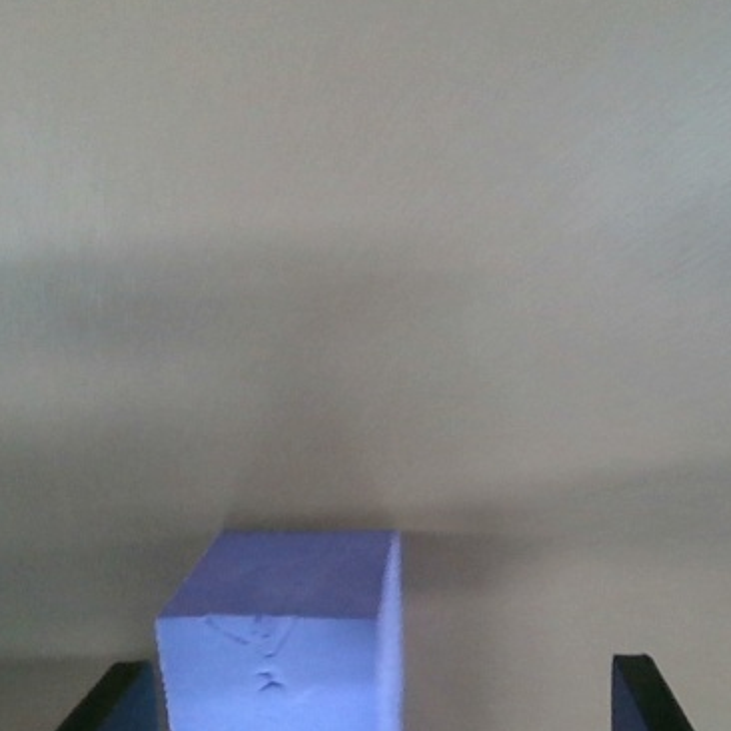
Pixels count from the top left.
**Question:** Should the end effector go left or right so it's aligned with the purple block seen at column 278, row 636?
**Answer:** left

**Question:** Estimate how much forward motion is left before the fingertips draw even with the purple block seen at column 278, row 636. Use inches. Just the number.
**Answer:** 1.4

